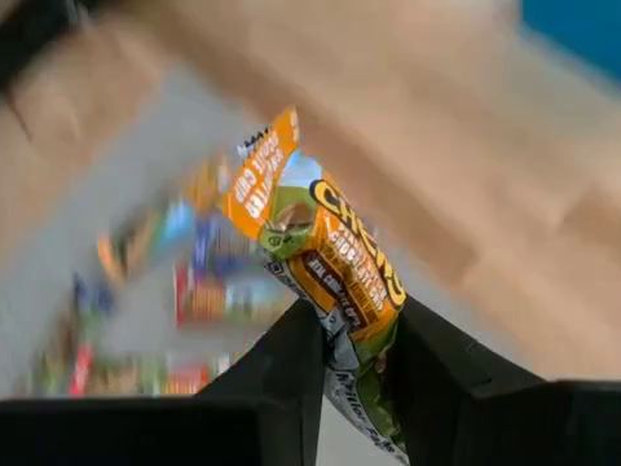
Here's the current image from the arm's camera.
> closest to cam between the spot at pixel column 600, row 206 and the held bar near column 325, row 259?
Options: the held bar near column 325, row 259 | the spot at pixel column 600, row 206
the held bar near column 325, row 259
> Could you estimate how much farther the spot at pixel column 128, row 324 is from the camera than the spot at pixel column 452, row 334?
Options: 17.2 cm | 26.5 cm
26.5 cm
> Checking: how far is the spot at pixel column 352, row 56 from my camera right now?
Options: 77.4 cm | 35.6 cm
35.6 cm
> Determine whether the spot at pixel column 305, row 410 is located at a distance greater than 3 cm from the camera.
Options: Yes | No
Yes
